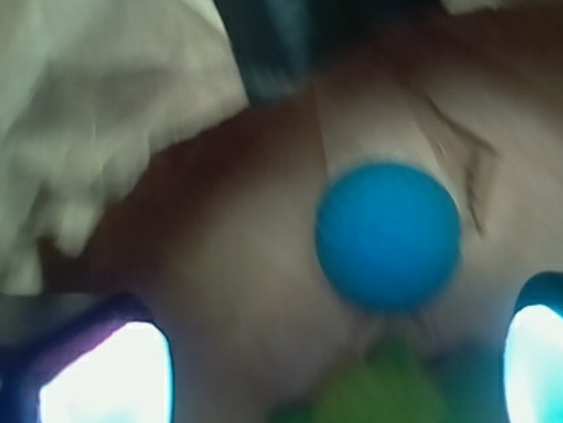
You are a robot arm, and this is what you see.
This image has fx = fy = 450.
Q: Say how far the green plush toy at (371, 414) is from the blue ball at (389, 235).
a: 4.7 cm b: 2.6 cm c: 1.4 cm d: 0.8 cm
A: a
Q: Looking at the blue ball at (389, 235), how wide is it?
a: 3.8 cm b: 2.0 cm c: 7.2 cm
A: a
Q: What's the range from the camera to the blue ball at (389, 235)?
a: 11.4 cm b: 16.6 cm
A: a
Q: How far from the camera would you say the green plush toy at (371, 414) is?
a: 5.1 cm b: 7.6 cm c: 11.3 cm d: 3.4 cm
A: c
